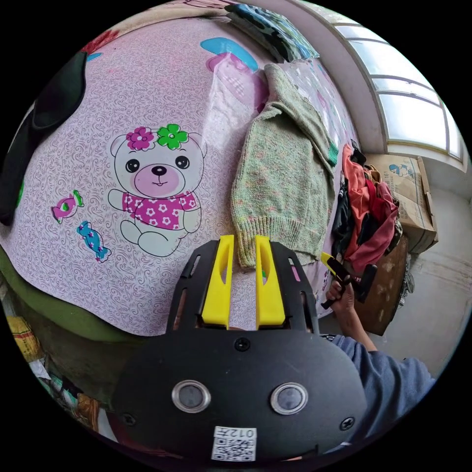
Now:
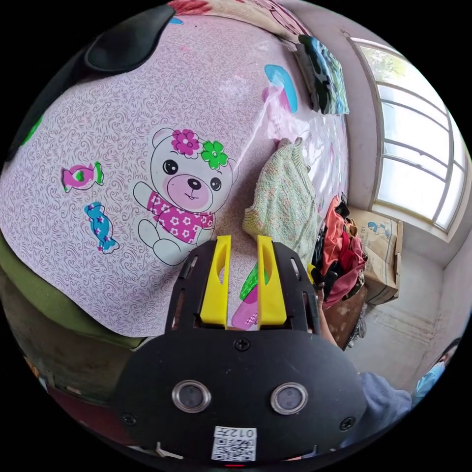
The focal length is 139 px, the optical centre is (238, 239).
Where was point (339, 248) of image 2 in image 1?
[367, 198]
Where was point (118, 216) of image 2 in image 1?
[103, 226]
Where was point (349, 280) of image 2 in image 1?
[387, 232]
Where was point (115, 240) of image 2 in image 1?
[107, 247]
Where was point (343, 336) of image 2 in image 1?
[393, 294]
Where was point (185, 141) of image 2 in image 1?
[139, 138]
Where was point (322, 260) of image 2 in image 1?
[352, 216]
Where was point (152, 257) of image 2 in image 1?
[140, 253]
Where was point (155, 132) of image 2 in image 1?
[110, 144]
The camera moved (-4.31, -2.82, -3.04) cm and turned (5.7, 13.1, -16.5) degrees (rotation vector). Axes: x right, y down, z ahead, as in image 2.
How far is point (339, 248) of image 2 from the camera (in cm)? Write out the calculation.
In image 1: (367, 198)
Lens distortion: too large to triangulate
Estimated depth ~ 76.2 cm
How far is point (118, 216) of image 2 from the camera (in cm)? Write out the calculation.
In image 1: (103, 226)
Lens distortion: too large to triangulate
Estimated depth ~ 10.7 cm
